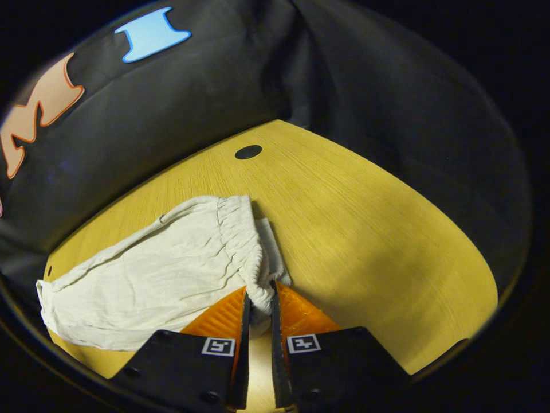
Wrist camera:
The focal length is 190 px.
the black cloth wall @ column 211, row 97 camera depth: 13.4 in.
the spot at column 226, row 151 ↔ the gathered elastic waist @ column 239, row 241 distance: 11.4 in.
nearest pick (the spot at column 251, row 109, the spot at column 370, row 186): The spot at column 370, row 186.
